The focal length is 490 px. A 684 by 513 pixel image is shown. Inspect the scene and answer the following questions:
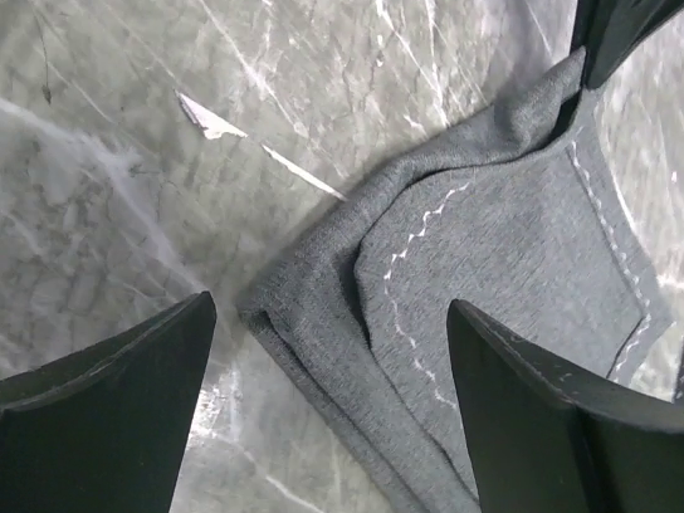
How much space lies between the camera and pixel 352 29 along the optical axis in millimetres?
223

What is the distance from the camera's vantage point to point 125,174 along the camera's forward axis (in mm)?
170

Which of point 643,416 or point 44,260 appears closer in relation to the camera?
point 643,416

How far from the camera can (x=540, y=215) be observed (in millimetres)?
291

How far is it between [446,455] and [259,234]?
15.3 centimetres

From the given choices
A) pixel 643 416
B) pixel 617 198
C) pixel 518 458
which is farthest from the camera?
pixel 617 198

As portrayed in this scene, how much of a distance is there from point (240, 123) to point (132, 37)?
4.7cm

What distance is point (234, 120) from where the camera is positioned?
0.192 meters

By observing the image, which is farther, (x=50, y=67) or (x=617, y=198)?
(x=617, y=198)

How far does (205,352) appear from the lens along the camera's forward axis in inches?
5.75

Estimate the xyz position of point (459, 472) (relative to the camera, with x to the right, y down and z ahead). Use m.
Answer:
(0.061, 0.112, 0.256)

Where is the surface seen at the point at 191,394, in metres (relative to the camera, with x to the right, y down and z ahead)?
(-0.041, 0.037, 0.133)

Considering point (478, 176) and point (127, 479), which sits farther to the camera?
point (478, 176)

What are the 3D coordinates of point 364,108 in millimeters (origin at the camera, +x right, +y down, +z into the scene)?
(10, -68, 226)

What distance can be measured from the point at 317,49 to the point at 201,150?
0.233ft

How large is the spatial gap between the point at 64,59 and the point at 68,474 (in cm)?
13.8

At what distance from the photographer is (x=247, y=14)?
0.195 meters

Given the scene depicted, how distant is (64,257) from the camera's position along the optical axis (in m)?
0.161

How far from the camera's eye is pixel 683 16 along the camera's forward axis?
0.409 meters

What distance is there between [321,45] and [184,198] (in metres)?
0.092

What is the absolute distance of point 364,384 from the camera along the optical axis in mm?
225

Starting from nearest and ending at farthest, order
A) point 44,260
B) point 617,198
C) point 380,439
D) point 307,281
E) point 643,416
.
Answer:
point 643,416 → point 44,260 → point 307,281 → point 380,439 → point 617,198

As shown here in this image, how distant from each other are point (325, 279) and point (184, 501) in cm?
10.0
